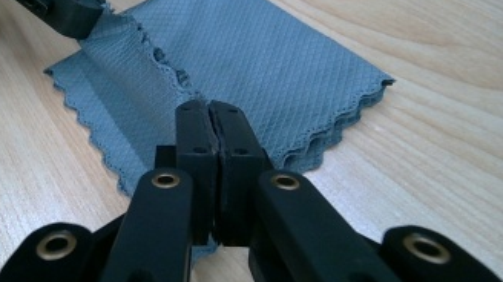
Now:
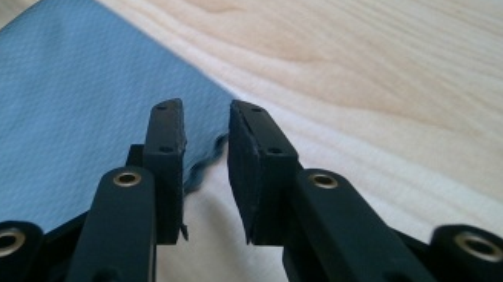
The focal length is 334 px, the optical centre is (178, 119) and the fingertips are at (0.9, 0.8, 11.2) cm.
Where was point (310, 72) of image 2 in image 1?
[447, 55]
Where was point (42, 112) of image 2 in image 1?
[188, 66]
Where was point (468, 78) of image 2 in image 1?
out of view
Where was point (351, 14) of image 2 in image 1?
[490, 4]
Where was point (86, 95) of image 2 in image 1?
[228, 55]
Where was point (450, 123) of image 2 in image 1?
out of view
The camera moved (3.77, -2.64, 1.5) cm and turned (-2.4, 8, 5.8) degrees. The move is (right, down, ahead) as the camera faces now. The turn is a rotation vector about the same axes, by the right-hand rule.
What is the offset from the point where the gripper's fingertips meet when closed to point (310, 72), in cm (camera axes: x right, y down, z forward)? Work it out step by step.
Match in image 1: (447, 55)
Lens distortion: small
Corrected for the turn = (447, 55) rotated by (2.4, -8, -5.8) degrees = (372, 24)
Parallax in x = 372 - 310 = 62 px
Pixels from centre = 372 - 178 = 194 px
Depth = (focal length * move right - pixels from centre * move ahead) / parallax = (334 * 3.77 - 194 * 1.5) / 62 = (1259.18 - 291) / 62 = 968.18 / 62 = 15.6 cm
Right of the camera = (x - centre x) * depth / focal length = (310 - 178) * 15.6 / 334 = 6.2 cm
Down from the camera = (y - centre y) * depth / focal length = (72 - 119) * 15.6 / 334 = -2.2 cm
Offset = (right, down, depth) - fingertips = (6.2, -2.2, 15.6) - (0.9, 0.8, 11.2) = (5.3, -3.0, 4.4) cm
Would closing now pinch that exact spot? no
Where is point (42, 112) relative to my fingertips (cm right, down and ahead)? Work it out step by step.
Match in image 1: (188, 66)
Lens distortion: small
Corrected for the turn = (188, 66) rotated by (2.4, -8, -5.8) degrees = (135, 53)
Parallax in x = 135 - 42 = 93 px
Pixels from centre = 135 - 178 = -43 px
Depth = (focal length * move right - pixels from centre * move ahead) / parallax = (334 * 3.77 - (-43) * 1.5) / 93 = (1259.18 - (-64.5)) / 93 = 1323.68 / 93 = 14.2 cm
Right of the camera = (x - centre x) * depth / focal length = (42 - 178) * 14.2 / 334 = -5.8 cm
Down from the camera = (y - centre y) * depth / focal length = (112 - 119) * 14.2 / 334 = -0.3 cm
Offset = (right, down, depth) - fingertips = (-5.8, -0.3, 14.2) - (0.9, 0.8, 11.2) = (-6.7, -1.1, 3.0) cm
Would closing now pinch that exact spot? no
